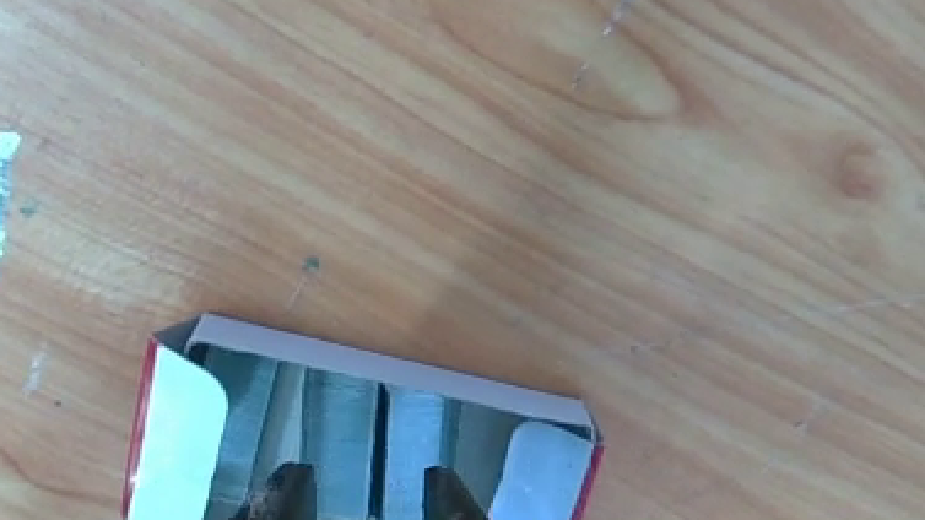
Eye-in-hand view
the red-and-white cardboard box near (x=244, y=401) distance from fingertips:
2.7 centimeters
